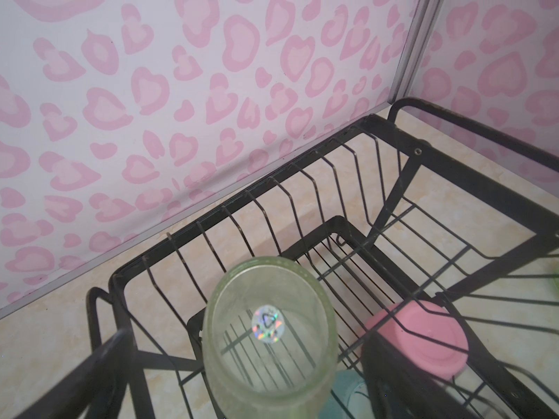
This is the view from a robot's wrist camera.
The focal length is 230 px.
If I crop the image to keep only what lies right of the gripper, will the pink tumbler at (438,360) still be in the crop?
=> yes
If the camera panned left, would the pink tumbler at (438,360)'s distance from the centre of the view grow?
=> yes
